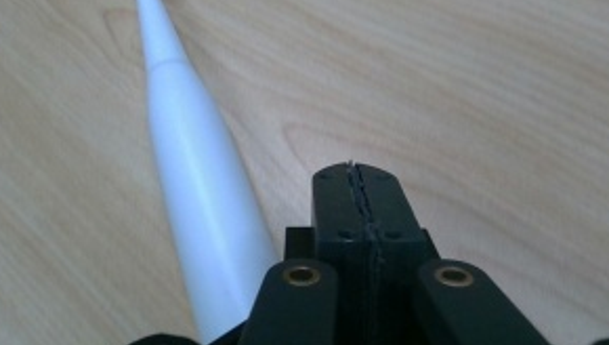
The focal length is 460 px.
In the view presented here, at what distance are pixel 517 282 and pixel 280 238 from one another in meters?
0.07

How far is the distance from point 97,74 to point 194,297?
0.10m

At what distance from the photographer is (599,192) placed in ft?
0.43

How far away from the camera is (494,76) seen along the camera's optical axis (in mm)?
151

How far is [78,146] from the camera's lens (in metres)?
0.16

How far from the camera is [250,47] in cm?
17.0

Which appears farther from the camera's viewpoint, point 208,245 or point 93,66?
point 93,66

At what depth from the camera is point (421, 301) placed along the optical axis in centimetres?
6.9

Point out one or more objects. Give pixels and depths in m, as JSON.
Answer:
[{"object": "toothbrush", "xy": [187, 167], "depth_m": 0.139}]

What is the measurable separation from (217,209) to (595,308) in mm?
105

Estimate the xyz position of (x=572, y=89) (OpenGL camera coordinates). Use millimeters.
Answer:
(86, 27, -145)

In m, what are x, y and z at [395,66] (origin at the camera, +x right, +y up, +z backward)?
(0.032, 0.037, -0.158)

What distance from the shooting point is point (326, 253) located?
3.15 inches

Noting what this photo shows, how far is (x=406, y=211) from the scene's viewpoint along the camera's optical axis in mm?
88

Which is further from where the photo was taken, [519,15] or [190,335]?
[519,15]

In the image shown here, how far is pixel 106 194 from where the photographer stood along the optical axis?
5.93 inches

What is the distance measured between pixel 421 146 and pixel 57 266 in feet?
0.39

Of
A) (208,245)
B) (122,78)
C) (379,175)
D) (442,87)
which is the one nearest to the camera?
(379,175)
